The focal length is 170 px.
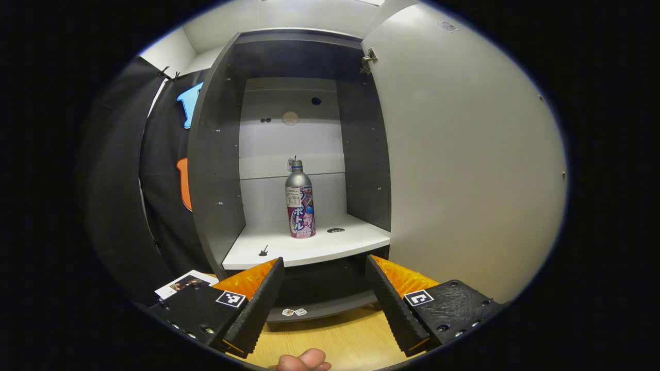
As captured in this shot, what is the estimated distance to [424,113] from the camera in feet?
0.640

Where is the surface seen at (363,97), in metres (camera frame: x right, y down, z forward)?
(0.093, -0.258, 0.351)

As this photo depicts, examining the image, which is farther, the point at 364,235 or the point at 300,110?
the point at 300,110

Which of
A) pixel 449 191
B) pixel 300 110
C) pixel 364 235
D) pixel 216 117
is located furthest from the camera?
pixel 300 110

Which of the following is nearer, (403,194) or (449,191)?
(449,191)

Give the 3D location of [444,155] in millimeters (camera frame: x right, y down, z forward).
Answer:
(160, -50, 181)

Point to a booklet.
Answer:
(183, 284)

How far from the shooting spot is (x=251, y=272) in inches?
4.14

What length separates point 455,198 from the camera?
0.562ft

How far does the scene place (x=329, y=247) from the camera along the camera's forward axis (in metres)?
0.300

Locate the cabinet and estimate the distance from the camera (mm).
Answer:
(216, 170), 263 mm

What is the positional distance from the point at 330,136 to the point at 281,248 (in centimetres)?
41.8

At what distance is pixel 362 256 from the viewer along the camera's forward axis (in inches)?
18.69

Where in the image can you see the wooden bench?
(335, 342)

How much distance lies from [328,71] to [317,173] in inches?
16.16

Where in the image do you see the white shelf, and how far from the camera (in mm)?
(309, 246), 308 mm

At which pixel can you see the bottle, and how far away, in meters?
[300,201], 0.341 meters

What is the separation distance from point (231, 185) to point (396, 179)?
37.0 cm

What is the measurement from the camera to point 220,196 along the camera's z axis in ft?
0.915

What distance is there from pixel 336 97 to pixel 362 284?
72.1cm

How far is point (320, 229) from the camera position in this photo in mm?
416

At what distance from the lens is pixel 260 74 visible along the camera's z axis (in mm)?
407
